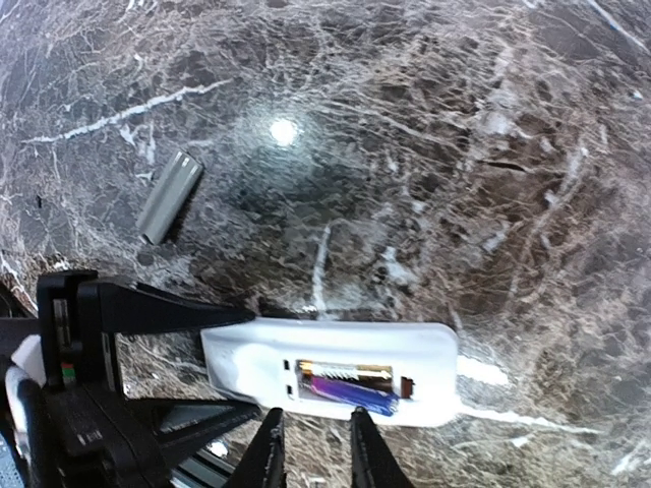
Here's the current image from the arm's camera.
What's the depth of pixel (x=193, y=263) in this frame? About 0.194 m.
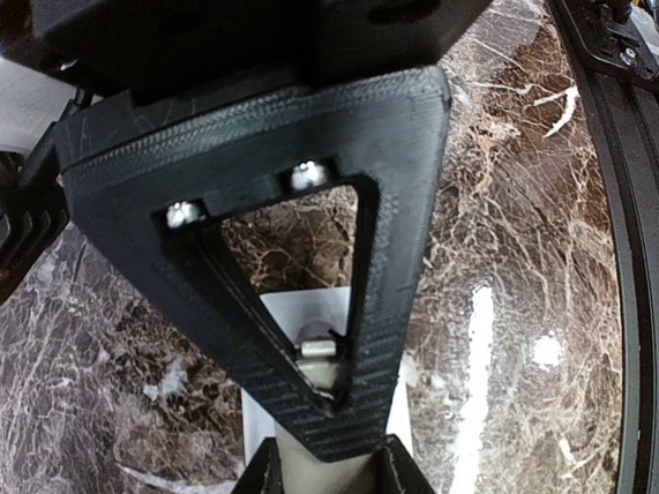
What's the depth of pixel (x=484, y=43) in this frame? About 0.202 m.
